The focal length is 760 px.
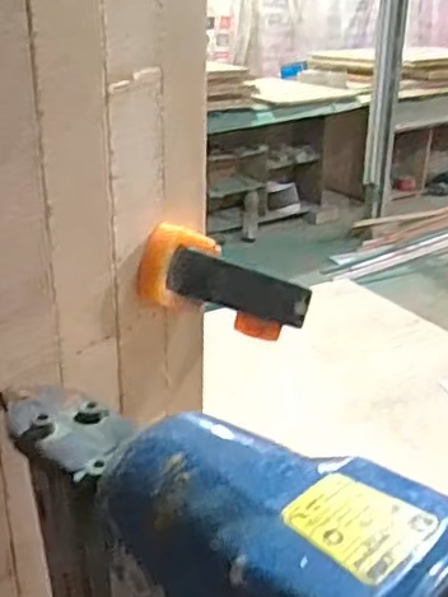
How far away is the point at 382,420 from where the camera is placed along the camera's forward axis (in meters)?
1.388

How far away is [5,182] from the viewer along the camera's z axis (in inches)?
9.52

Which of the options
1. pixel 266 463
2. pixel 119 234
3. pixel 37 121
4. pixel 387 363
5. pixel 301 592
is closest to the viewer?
pixel 301 592

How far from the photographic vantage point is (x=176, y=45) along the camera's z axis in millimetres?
290

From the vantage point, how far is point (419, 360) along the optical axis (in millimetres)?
1628

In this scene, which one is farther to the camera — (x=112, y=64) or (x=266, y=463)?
(x=112, y=64)

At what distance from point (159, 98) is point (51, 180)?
6.0 centimetres

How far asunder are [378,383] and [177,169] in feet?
4.746

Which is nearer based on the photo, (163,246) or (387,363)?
(163,246)

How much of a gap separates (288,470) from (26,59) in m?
0.148

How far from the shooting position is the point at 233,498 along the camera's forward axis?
18.0 centimetres

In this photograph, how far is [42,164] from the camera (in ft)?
0.824

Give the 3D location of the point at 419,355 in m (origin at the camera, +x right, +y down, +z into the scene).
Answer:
(0.418, 0.124, 1.635)

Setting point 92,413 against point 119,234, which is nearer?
point 92,413

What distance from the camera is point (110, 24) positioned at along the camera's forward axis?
25.9 centimetres

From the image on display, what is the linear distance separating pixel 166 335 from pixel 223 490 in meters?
0.156

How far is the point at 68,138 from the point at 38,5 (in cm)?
4.2

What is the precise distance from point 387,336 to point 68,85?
1.501 meters

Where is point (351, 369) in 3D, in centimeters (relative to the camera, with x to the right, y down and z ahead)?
(29.2, 16.4, 173.6)

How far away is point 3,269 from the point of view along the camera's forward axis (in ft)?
0.822

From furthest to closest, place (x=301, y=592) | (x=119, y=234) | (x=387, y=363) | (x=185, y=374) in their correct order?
(x=387, y=363) → (x=185, y=374) → (x=119, y=234) → (x=301, y=592)

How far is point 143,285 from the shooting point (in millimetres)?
305

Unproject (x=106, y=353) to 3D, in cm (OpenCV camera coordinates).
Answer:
(-4.7, 2.2, 30.1)
